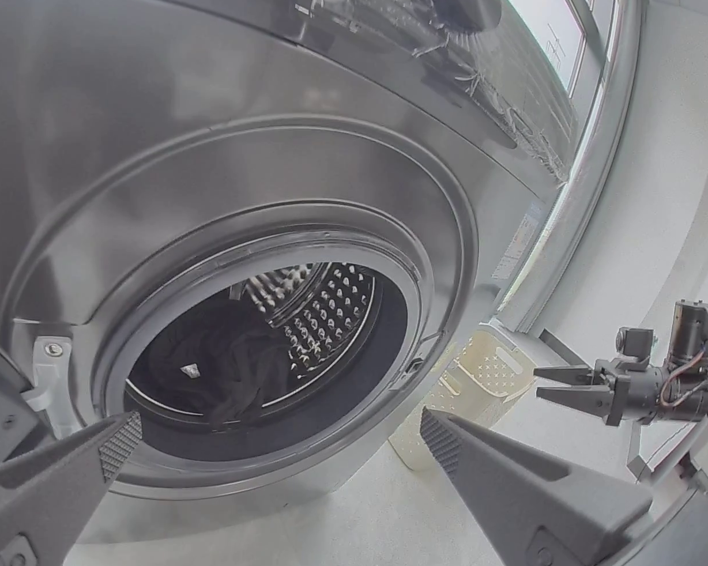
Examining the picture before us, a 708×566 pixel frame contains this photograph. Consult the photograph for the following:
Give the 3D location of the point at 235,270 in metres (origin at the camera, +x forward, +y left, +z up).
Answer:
(0.158, 0.066, 0.007)

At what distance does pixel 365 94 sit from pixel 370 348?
28.7 cm

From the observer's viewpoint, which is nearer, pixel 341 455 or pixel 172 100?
pixel 172 100

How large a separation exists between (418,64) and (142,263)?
0.587 feet

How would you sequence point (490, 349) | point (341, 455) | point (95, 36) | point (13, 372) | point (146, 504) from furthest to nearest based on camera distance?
point (490, 349) > point (341, 455) > point (146, 504) > point (13, 372) > point (95, 36)

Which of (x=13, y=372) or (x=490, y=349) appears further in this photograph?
(x=490, y=349)

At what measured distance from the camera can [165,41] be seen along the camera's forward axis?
76 millimetres

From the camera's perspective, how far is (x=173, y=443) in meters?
0.25

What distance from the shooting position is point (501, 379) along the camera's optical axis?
0.94 metres

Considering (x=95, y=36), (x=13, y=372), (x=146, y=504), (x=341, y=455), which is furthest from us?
(x=341, y=455)

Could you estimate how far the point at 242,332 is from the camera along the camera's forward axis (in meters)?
0.38

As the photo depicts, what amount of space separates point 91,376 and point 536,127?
1.280ft

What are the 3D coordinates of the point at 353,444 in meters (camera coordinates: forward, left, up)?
(0.438, -0.008, -0.248)

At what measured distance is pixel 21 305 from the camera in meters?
0.09

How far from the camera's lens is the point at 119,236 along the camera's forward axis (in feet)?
0.36

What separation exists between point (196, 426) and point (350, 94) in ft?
1.18

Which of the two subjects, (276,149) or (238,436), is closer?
(276,149)

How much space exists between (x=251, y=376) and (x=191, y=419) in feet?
0.31

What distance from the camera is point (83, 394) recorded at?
0.463 ft

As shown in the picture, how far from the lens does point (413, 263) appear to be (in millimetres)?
255

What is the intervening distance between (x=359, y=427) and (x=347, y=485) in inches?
14.86

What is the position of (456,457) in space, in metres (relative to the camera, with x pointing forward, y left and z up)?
(0.080, -0.031, -0.049)

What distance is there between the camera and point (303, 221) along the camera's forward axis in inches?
6.72
